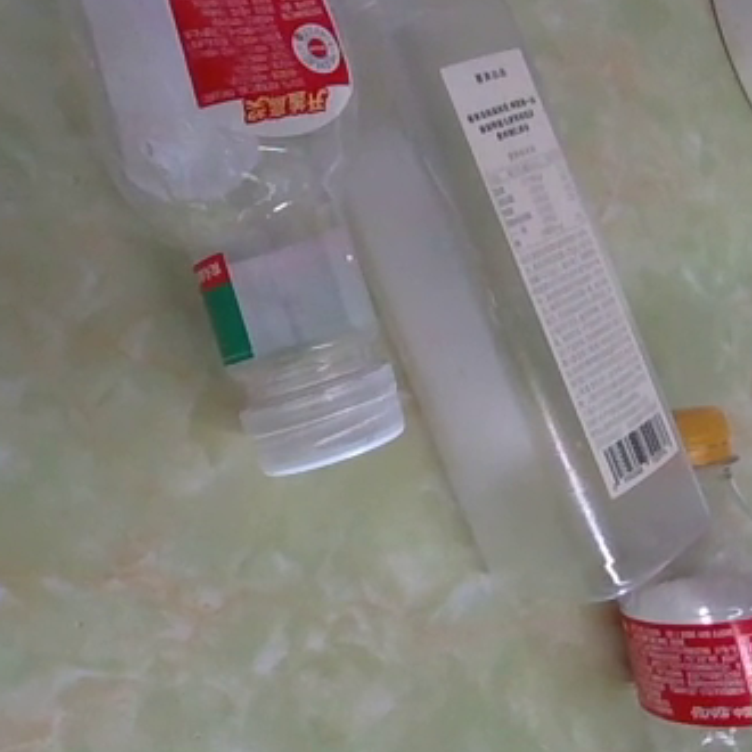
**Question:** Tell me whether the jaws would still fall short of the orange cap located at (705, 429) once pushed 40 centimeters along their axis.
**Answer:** No

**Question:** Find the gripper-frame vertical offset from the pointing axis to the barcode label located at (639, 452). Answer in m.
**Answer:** Down: 0.079 meters

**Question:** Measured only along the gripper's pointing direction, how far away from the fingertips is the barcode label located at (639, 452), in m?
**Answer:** Approximately 0.134 meters

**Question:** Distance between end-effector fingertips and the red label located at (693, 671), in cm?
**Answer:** Approximately 22.4 centimeters

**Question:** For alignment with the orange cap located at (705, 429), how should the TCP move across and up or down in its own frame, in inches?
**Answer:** Right: 4.9 inches, then down: 3.9 inches

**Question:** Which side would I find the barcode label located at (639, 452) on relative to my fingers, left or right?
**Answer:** Right

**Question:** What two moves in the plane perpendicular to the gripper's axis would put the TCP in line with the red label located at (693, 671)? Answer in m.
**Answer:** Right: 0.113 meters, then down: 0.152 meters

